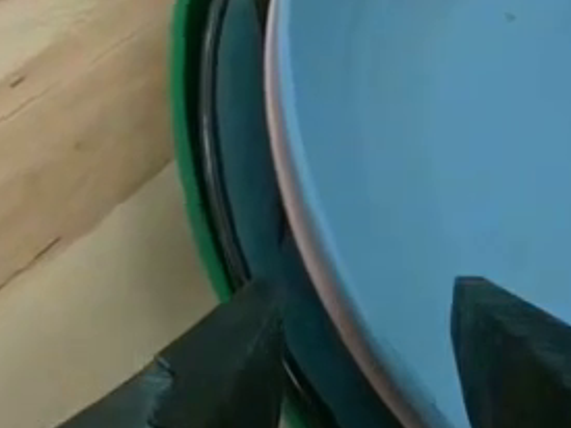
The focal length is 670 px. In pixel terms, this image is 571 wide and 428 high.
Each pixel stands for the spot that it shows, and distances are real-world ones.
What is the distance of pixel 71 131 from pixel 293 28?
0.07m

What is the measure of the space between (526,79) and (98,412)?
135 mm

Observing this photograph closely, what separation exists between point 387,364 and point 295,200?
0.100 ft

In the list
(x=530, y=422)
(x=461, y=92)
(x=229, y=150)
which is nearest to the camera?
(x=530, y=422)

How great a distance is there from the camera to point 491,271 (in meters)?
0.15

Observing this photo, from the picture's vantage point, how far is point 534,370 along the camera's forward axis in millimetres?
76

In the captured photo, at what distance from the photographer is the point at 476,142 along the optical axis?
154 mm

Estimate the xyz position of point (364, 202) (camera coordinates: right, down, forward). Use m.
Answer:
(0.016, -0.002, 0.138)

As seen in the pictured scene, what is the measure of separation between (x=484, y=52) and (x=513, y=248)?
0.05 metres

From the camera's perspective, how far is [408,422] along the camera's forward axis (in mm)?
109

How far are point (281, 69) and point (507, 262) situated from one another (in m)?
0.07

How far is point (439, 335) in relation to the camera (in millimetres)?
134

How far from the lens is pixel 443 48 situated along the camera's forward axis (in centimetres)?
15.6

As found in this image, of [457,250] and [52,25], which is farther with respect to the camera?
[52,25]

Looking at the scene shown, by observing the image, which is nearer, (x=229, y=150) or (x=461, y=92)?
(x=229, y=150)

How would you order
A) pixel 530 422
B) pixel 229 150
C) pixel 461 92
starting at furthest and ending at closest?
pixel 461 92, pixel 229 150, pixel 530 422

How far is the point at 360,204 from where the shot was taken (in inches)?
5.40

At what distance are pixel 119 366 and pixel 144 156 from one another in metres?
0.05

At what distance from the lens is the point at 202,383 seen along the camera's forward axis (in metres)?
0.07

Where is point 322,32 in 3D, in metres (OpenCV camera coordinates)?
(0.008, -0.038, 0.139)

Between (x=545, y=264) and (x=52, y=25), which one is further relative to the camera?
(x=52, y=25)

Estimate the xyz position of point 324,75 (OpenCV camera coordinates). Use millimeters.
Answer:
(8, -29, 139)

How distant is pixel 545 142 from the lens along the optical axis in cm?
16.0
